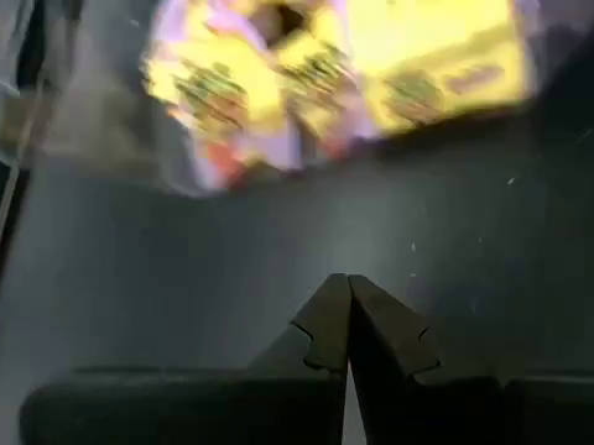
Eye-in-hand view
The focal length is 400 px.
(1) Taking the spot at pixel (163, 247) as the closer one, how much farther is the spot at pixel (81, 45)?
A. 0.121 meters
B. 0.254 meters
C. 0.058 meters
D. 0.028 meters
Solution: C
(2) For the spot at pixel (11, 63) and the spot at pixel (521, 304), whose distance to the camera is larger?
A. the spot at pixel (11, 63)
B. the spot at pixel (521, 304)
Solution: A
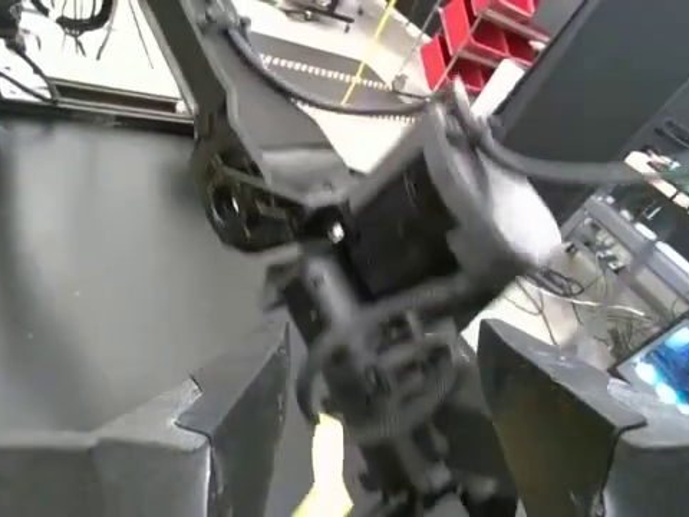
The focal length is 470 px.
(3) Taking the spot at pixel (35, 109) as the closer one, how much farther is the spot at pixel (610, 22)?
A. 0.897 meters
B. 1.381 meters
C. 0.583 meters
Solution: C
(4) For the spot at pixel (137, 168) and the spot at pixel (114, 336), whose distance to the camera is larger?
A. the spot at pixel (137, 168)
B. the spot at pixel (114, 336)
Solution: A
